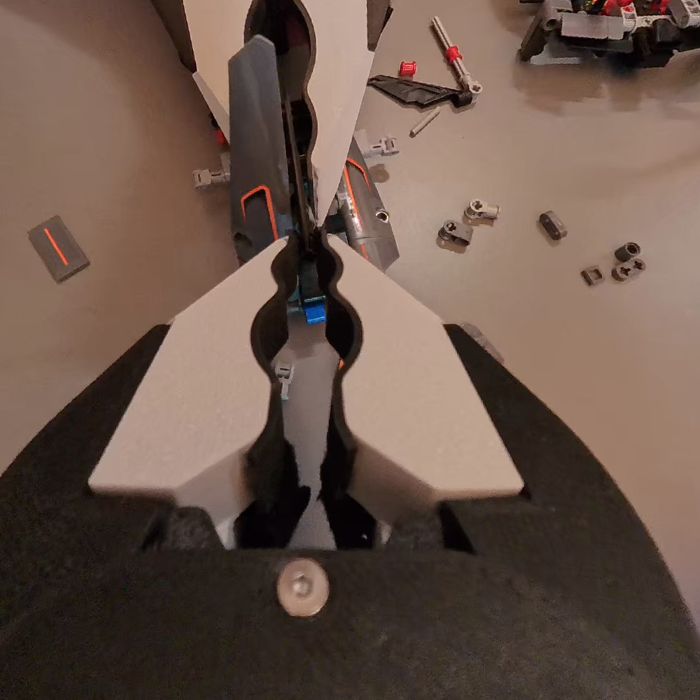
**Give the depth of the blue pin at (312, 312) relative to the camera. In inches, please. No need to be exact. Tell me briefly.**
The blue pin at (312, 312) has a depth from the camera of 7 in.

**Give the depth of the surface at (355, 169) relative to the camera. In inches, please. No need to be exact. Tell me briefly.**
The surface at (355, 169) has a depth from the camera of 7 in.

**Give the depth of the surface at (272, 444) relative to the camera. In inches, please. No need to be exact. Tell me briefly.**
The surface at (272, 444) has a depth from the camera of 3 in.

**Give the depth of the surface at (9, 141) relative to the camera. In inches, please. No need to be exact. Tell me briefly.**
The surface at (9, 141) has a depth from the camera of 8 in.

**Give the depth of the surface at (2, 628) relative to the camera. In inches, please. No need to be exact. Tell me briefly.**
The surface at (2, 628) has a depth from the camera of 2 in.

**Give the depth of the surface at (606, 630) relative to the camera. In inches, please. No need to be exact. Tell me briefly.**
The surface at (606, 630) has a depth from the camera of 2 in.

